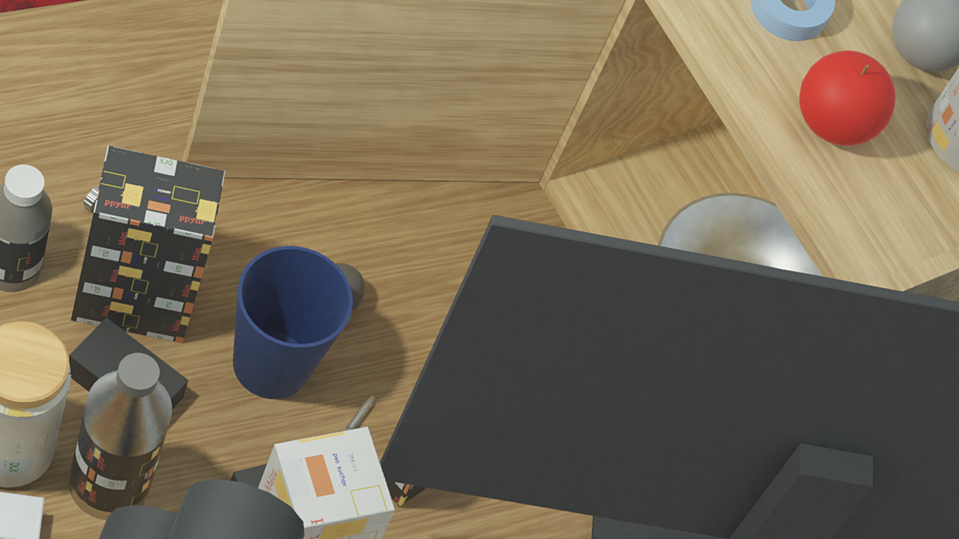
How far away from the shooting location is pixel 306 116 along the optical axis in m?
2.21

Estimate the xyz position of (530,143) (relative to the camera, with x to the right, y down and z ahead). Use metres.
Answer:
(0.044, -0.107, 2.290)

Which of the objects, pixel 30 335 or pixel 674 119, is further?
pixel 674 119

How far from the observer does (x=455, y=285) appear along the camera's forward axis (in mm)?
2279

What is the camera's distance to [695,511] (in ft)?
6.75

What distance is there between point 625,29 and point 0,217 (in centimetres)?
51.4

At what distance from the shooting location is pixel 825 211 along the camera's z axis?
201.5 cm

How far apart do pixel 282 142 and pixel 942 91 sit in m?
0.55

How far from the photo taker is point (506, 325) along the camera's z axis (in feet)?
6.02

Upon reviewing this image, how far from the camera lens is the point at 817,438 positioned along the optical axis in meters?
1.94

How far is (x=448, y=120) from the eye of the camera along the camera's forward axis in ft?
7.36

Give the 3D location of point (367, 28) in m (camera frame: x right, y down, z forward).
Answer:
(-0.088, -0.189, 2.108)

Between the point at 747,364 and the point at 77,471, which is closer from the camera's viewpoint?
the point at 747,364

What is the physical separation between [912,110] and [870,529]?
1.066 ft

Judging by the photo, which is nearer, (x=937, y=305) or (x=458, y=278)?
(x=937, y=305)

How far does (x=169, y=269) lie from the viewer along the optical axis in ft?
6.87

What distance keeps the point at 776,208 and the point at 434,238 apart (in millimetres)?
297

